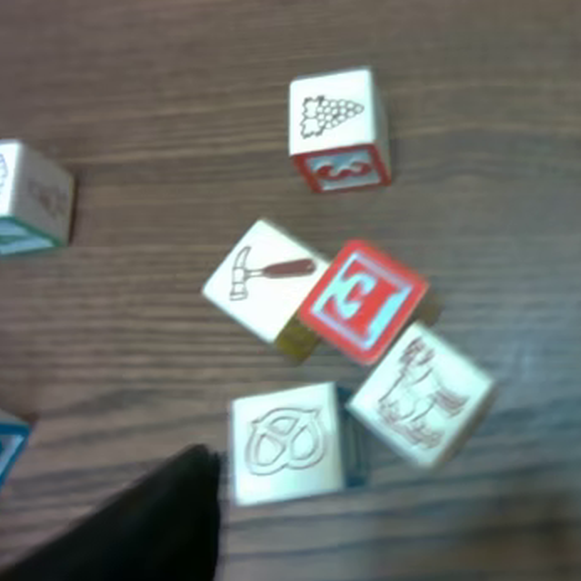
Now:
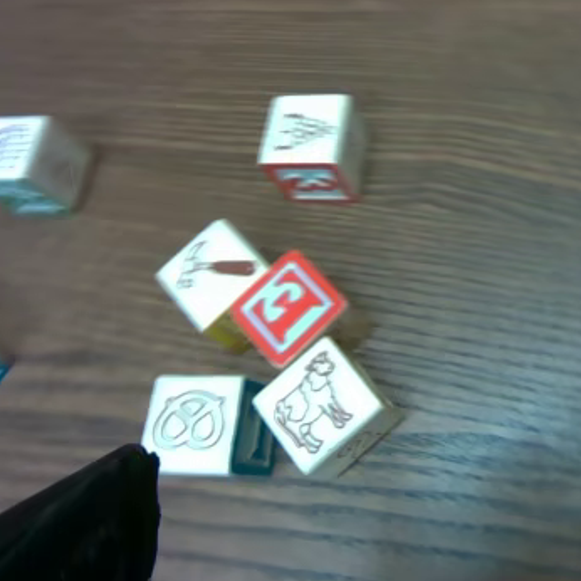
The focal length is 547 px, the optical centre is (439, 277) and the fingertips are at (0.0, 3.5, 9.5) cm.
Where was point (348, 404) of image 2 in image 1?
[459, 388]
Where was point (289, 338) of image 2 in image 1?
[373, 332]
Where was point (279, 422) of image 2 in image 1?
[387, 422]
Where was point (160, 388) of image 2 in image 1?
[239, 413]
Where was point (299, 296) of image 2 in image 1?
[373, 286]
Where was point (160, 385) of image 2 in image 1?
[238, 409]
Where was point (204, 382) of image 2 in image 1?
[287, 396]
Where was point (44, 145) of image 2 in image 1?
[23, 175]
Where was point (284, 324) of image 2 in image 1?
[364, 319]
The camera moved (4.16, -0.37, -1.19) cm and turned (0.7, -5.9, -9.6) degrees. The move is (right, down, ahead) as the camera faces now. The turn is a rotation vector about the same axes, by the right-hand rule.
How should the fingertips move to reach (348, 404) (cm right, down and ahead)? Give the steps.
Same point in image 1: (459, 388)
Lens distortion: small
With the camera's turn undone = (459, 388) rotated by (-0.7, 5.9, 9.6) degrees = (496, 402)
Disparity in x = 496 - 348 = 148 px
Pixels from centre = 496 - 439 = 57 px
Depth = (focal length * move right - pixels from centre * move ahead) / disparity = (547 * 4.16 - 57 * (-1.19)) / 148 = (2275.52 - (-67.83)) / 148 = 2343.35 / 148 = 15.8 cm
Right of the camera = (x - centre x) * depth / focal length = (348 - 439) * 15.8 / 547 = -2.6 cm
Down from the camera = (y - centre y) * depth / focal length = (404 - 277) * 15.8 / 547 = 3.7 cm
From the fingertips = (right, down, depth) - fingertips = (-2.6, 3.7, 15.8) - (0.0, 3.5, 9.5) = (-2.6, 0.2, 6.3) cm
Between the fingers? no
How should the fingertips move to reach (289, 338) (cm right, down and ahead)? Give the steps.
Same point in image 1: (373, 332)
Lens distortion: small
With the camera's turn undone = (373, 332) rotated by (-0.7, 5.9, 9.6) degrees = (421, 331)
Disparity in x = 421 - 289 = 132 px
Pixels from centre = 421 - 439 = -18 px
Depth = (focal length * move right - pixels from centre * move ahead) / disparity = (547 * 4.16 - (-18) * (-1.19)) / 132 = (2275.52 - 21.42) / 132 = 2254.1 / 132 = 17.1 cm
Right of the camera = (x - centre x) * depth / focal length = (289 - 439) * 17.1 / 547 = -4.7 cm
Down from the camera = (y - centre y) * depth / focal length = (338 - 277) * 17.1 / 547 = 1.9 cm
From the fingertips = (right, down, depth) - fingertips = (-4.7, 1.9, 17.1) - (0.0, 3.5, 9.5) = (-4.7, -1.6, 7.6) cm
Between the fingers? no
